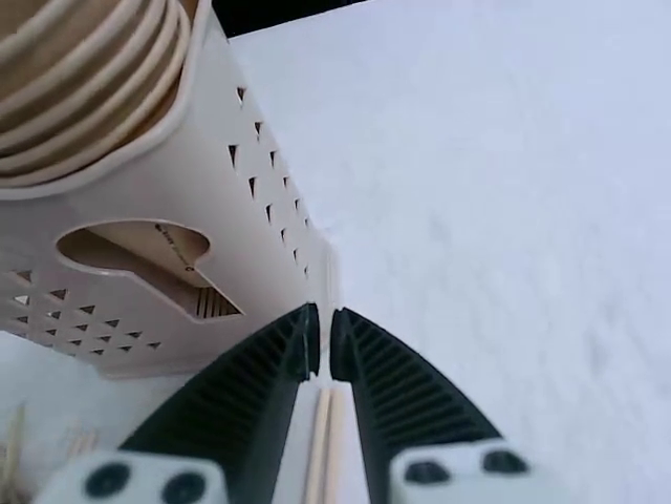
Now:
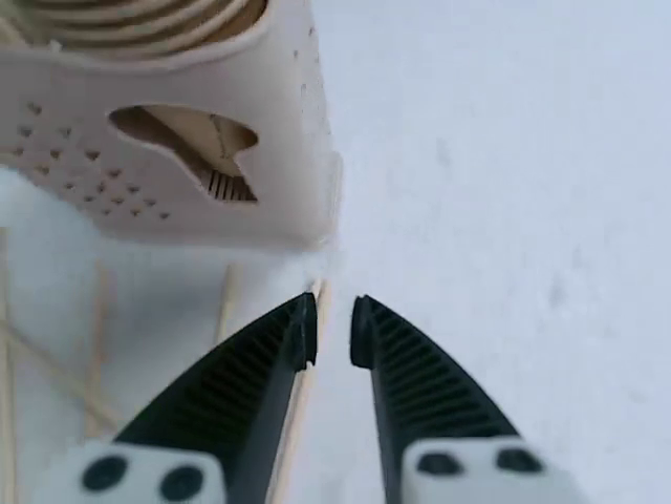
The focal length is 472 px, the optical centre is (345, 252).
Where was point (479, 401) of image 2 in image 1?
on the gripper
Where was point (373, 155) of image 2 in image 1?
[361, 243]
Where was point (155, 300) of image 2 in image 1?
hidden
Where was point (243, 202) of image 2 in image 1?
[221, 314]
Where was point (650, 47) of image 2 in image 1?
[622, 86]
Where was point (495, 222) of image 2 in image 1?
[499, 288]
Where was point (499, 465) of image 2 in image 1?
on the gripper
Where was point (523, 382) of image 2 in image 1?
[571, 470]
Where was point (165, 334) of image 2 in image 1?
hidden
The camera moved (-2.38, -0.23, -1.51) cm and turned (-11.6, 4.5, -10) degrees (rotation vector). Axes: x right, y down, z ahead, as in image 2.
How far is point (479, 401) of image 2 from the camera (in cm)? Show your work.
Match in image 1: it moves with the camera, so can't triangulate
Depth ≈ 9.4 cm
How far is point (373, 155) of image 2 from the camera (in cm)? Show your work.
Match in image 1: (361, 243)
Lens distortion: small
Without the rotation = (361, 243) rotated by (11.6, -4.5, 10) degrees = (334, 146)
Parallax in x = 334 - 373 = -39 px
Pixels from centre = 334 - 345 = -11 px
Depth = (focal length · move right - pixels from centre · move ahead) / parallax = (472 · (-2.38) - (-11) · (-1.51)) / (-39) = (-1123.36 - 16.61) / (-39) = -1139.97 / (-39) = 29.2 cm
